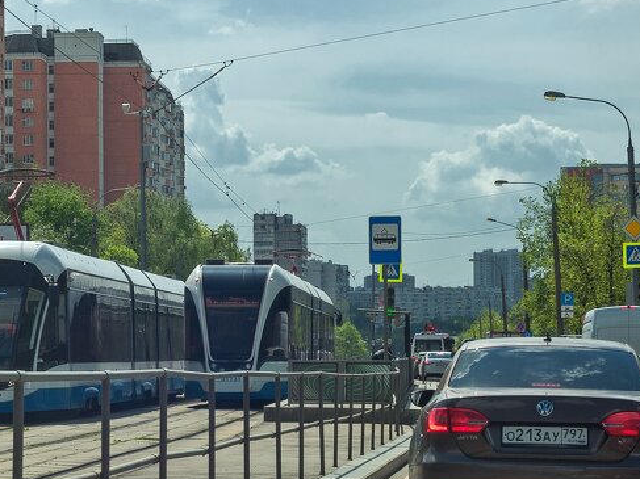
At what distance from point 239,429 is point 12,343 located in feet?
57.5

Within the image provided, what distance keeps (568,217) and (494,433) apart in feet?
228

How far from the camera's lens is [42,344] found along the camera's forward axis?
2985 centimetres

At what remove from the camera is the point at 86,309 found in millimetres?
31911

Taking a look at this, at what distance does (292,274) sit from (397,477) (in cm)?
2062

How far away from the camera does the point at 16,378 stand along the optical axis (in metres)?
7.51

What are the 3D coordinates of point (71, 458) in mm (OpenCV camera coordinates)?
(-1276, 1129, 8599)

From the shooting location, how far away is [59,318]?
3032cm

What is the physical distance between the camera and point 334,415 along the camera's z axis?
60.5 ft

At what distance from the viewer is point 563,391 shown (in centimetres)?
1119

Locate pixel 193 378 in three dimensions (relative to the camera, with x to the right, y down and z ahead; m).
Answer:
(-0.85, 0.94, 11.34)

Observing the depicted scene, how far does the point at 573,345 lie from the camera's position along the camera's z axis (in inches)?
476

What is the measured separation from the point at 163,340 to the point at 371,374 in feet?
58.3

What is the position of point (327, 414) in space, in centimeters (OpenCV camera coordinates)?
(8, 186, 1798)

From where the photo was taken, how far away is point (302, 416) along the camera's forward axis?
16.5m

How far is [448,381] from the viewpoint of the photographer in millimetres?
11751

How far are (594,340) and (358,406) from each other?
348 inches

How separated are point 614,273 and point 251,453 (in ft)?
212
